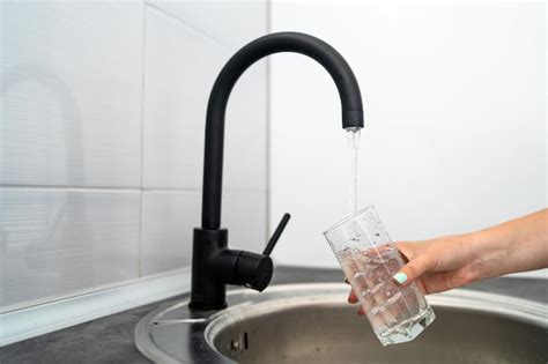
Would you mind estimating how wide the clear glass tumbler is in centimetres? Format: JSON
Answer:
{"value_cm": 5}
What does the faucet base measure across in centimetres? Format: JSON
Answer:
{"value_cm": 4}
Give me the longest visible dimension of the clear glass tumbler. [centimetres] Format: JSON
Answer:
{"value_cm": 13}
